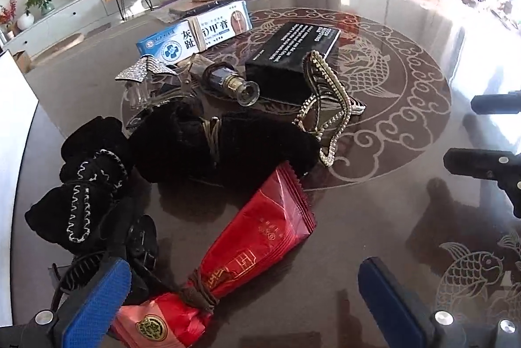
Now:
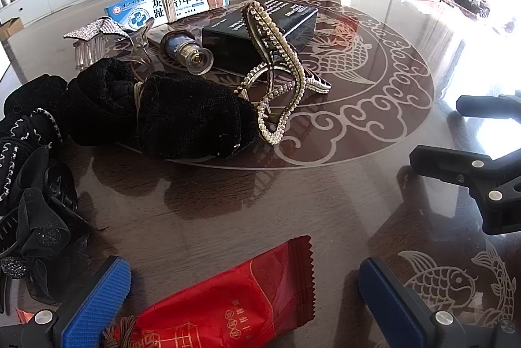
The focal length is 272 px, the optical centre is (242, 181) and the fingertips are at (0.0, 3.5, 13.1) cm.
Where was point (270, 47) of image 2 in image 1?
[319, 81]
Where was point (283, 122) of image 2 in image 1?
[333, 145]
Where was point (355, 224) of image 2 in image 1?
[401, 225]
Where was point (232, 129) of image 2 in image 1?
[304, 161]
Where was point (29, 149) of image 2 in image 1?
[100, 190]
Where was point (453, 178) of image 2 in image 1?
[483, 174]
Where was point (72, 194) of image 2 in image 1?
[153, 231]
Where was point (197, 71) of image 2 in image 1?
[246, 102]
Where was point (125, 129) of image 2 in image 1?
[198, 165]
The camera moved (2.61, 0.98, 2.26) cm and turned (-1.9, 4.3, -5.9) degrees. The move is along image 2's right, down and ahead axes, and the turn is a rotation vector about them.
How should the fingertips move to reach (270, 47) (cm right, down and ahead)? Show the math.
Same point in image 1: (319, 81)
Lens distortion: too large to triangulate
Estimated depth ≈ 13.0 cm
Right of the camera ≈ 1.5 cm
Down from the camera ≈ -7.0 cm
From the fingertips = (right, down, depth) − fingertips = (1.5, -7.0, 13.0) − (0.0, 3.5, 13.1) = (1.5, -10.5, -0.1) cm
If I closed now, would that point be between the fingertips? no
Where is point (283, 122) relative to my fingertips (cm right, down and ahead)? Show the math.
Same point in image 1: (333, 145)
Lens distortion: too large to triangulate
Estimated depth ≈ 15.6 cm
Right of the camera = (x − centre x) × depth ÷ focal length = (283 − 242) × 15.6 ÷ 272 = 2.4 cm
Down from the camera = (y − centre y) × depth ÷ focal length = (122 − 181) × 15.6 ÷ 272 = -3.4 cm
From the fingertips = (right, down, depth) − fingertips = (2.4, -3.4, 15.6) − (0.0, 3.5, 13.1) = (2.4, -6.9, 2.5) cm
If I closed now, would that point be between the fingertips? no
